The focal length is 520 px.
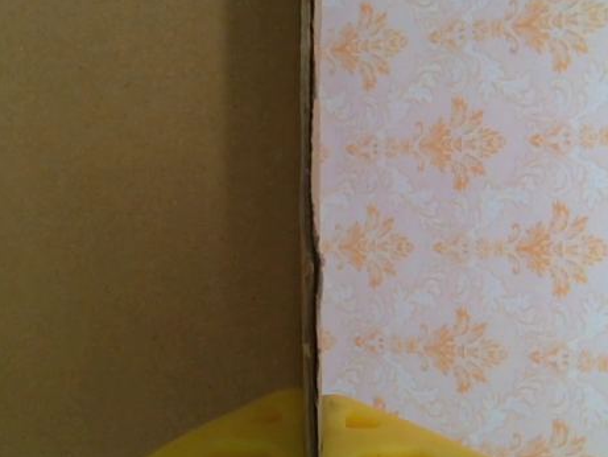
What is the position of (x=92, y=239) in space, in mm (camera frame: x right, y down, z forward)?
(-51, 3, 126)

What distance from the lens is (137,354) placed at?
4.97 inches

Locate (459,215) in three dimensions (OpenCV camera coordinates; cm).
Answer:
(10.6, -0.9, 34.7)

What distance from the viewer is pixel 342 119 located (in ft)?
1.230

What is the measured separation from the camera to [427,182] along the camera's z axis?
354 mm

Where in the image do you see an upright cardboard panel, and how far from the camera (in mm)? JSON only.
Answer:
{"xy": [90, 177], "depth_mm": 126}

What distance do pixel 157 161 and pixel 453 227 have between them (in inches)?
10.44

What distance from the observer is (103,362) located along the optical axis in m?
0.128

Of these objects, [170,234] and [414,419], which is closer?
[170,234]

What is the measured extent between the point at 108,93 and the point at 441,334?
0.973ft

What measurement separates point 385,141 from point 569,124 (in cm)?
11.8

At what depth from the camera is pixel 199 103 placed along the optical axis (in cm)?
12.2

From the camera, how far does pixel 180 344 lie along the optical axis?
0.124 meters

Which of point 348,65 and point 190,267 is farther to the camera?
point 348,65

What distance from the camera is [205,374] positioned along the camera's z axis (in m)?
0.122

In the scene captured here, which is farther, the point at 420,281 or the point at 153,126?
the point at 420,281

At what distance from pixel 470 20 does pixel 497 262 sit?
160mm

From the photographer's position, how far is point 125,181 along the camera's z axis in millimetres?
125
